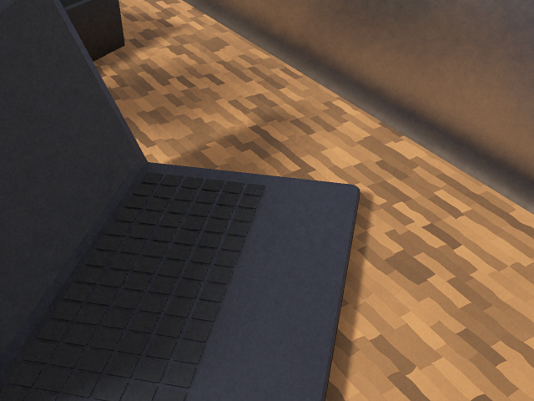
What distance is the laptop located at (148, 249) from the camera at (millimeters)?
about 511 mm

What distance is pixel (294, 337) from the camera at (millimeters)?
about 437 mm

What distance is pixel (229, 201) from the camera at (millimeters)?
about 563 mm

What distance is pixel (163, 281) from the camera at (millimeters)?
about 481 mm

